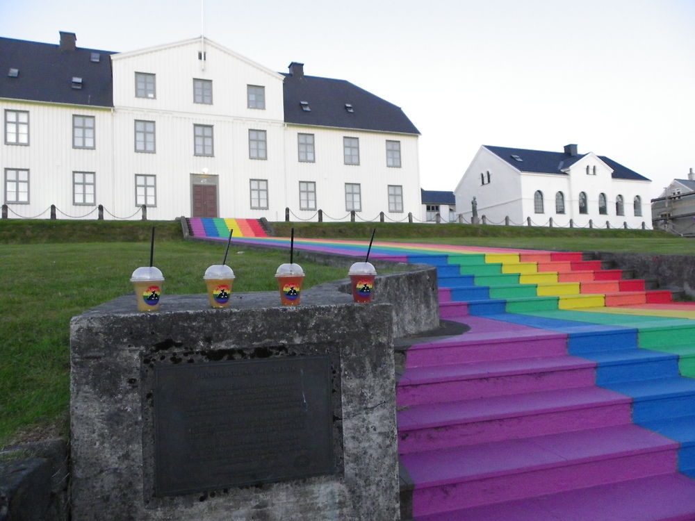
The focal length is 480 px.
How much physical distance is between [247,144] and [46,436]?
26354 mm

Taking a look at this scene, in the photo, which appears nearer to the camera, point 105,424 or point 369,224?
point 105,424

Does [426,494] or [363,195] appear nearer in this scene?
[426,494]

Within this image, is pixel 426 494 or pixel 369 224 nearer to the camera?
pixel 426 494

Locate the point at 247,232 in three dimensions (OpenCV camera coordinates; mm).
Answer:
(-4612, -1302, 22062)

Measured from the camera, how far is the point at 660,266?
26.0 ft

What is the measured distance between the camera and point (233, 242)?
14742 mm

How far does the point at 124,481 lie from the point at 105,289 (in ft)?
13.1

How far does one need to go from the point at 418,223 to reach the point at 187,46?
16246 millimetres

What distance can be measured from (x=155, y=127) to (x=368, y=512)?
26612mm

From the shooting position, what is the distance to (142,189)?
83.0 ft

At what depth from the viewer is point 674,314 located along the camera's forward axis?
573 centimetres

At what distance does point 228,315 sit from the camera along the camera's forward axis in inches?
99.3

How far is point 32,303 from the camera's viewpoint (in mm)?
4895

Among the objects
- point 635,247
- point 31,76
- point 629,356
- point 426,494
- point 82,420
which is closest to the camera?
point 82,420

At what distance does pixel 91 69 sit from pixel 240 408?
30750 millimetres

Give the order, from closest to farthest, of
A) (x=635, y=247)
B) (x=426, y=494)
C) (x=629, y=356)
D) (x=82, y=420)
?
1. (x=82, y=420)
2. (x=426, y=494)
3. (x=629, y=356)
4. (x=635, y=247)

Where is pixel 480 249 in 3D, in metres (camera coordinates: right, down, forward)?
(3.05, -0.25, 10.95)

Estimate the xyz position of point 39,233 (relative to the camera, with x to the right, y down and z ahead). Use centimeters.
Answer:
(-1245, -108, 1931)

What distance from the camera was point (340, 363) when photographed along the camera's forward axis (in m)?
2.66

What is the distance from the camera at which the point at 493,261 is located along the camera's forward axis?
8.36m

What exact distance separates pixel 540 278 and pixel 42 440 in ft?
23.6

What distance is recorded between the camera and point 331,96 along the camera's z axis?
32.1 metres
